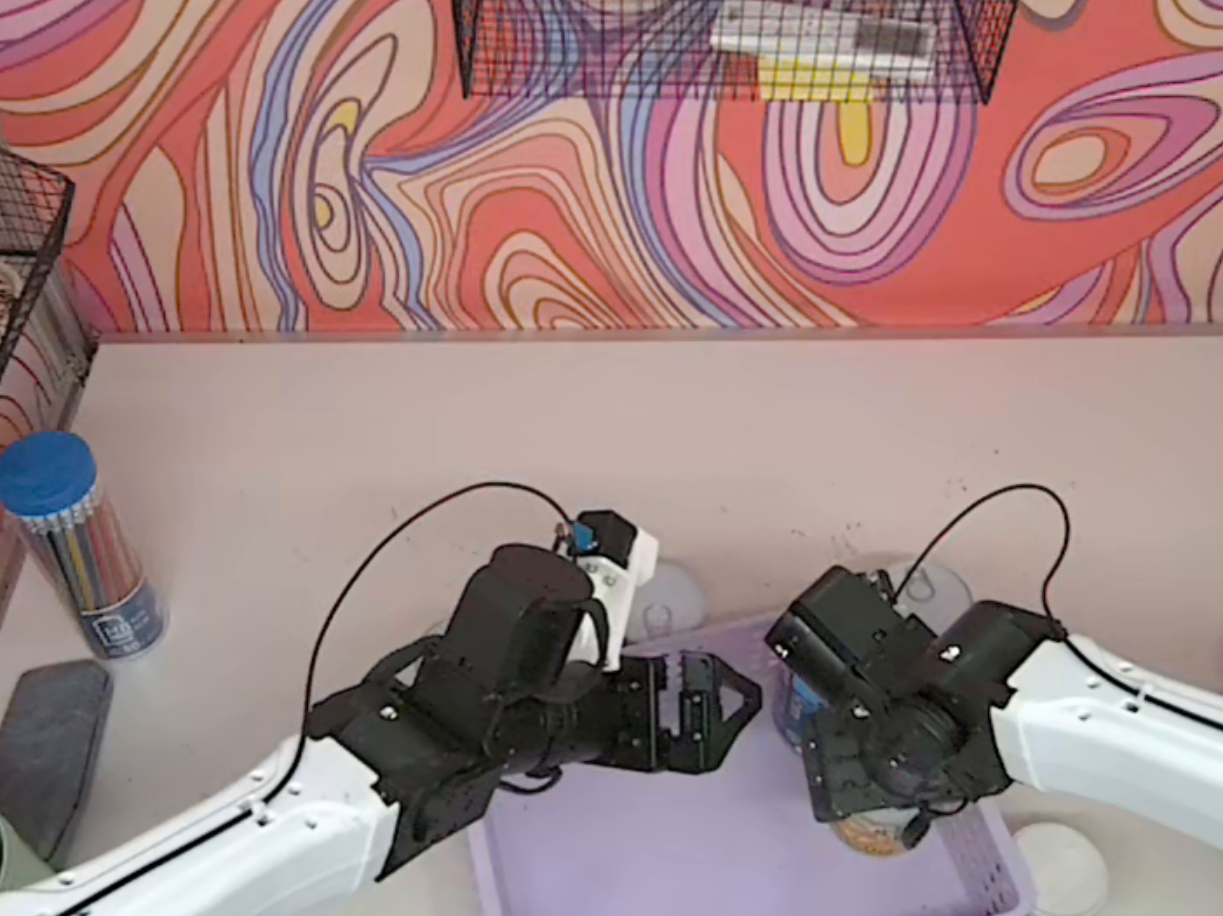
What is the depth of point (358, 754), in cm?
58.8
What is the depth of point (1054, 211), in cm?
116.2
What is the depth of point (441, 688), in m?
0.645
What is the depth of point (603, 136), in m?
1.106
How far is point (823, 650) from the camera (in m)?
0.703
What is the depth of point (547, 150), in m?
1.108
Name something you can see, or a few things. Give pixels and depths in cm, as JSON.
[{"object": "blue lid pencil tube", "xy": [126, 615], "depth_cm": 97.1}]
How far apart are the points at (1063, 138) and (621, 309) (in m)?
0.431
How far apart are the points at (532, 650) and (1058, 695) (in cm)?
25.2
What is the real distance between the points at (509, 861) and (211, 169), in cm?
64.7
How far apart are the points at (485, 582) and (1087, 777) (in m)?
0.295
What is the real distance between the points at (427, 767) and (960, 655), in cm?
26.4
